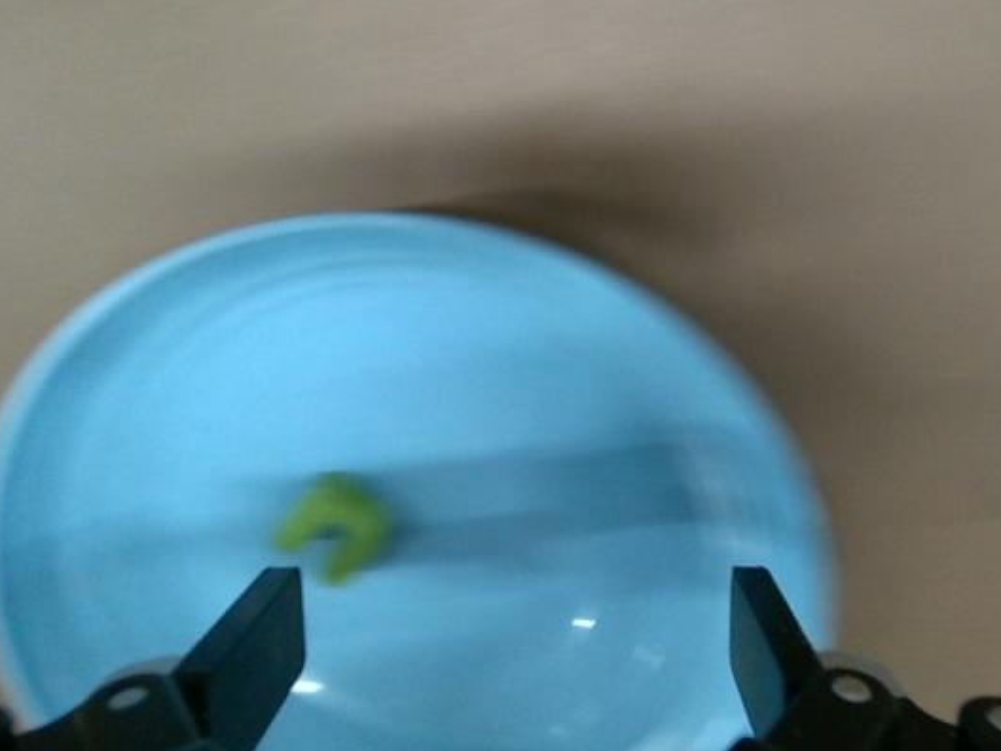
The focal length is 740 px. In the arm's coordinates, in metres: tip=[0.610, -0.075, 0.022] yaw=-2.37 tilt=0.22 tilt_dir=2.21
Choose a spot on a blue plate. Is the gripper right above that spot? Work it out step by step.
Blue plate: pixel (573, 459)
Where the gripper would land: (525, 532)
Gap right in the image ≈ 0.012 m
Gap up in the image ≈ 0.020 m
Image right, in the arm's axes = (cos(yaw), sin(yaw)) = (cos(-2.37), sin(-2.37)) = (-0.717, -0.697)
Image up, in the arm's axes = (-sin(yaw), cos(yaw)) = (0.697, -0.717)
Move = gap right * image right + gap up * image up = 0.012 * (-0.717, -0.697) + 0.020 * (0.697, -0.717) = (0.005, -0.023) m
Goal = tip + move = (0.610, -0.075) + (0.005, -0.023) = (0.615, -0.098) m
Distance to move = sqrt(0.005^2 + (-0.023)^2) = 0.024 m
Lined up (within 0.02 m)? 0.024 >= 0.02, so no
